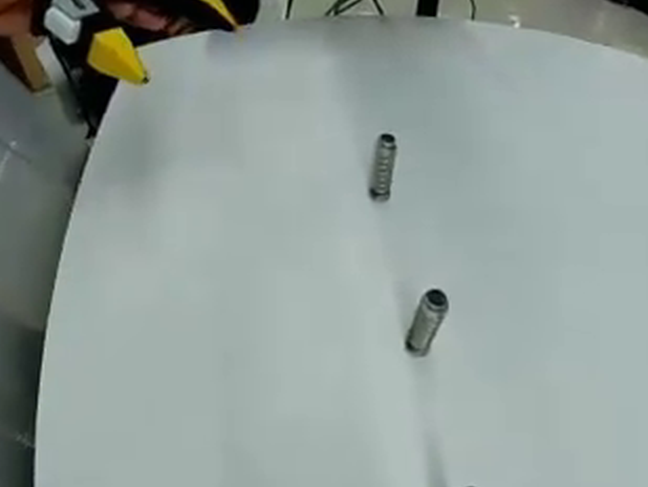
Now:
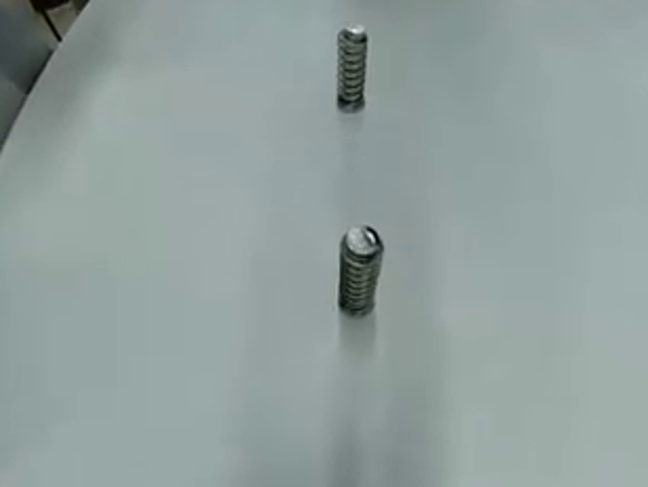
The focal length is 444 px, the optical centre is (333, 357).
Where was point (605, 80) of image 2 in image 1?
[559, 140]
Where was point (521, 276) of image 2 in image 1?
[526, 307]
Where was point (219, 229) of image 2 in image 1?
[302, 300]
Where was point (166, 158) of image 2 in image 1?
[241, 245]
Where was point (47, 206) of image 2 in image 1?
[135, 289]
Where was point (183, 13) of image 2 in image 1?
[211, 114]
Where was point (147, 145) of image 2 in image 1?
[220, 235]
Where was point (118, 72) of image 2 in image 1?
[168, 169]
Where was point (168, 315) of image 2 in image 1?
[277, 369]
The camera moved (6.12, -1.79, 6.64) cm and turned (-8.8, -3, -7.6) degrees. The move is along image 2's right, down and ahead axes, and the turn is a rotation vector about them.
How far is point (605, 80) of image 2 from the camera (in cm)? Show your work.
Same point in image 1: (559, 140)
Lens distortion: too large to triangulate
Depth by eye ≈ 25.4 cm
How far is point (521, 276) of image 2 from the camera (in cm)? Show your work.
Same point in image 1: (526, 307)
Lens distortion: too large to triangulate
Depth by eye ≈ 20.8 cm
